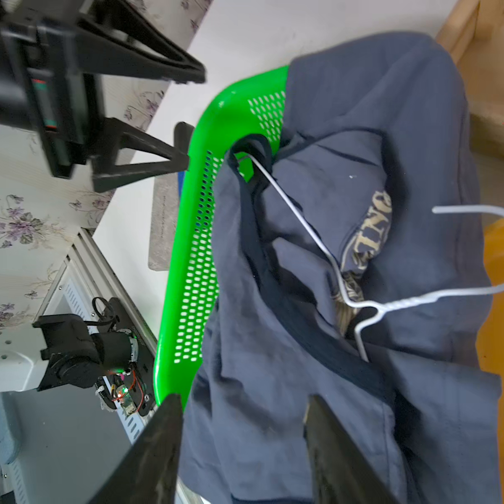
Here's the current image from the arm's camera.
Measured at the fingertips, my distance to the bright green perforated plastic basket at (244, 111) is 327 millimeters.
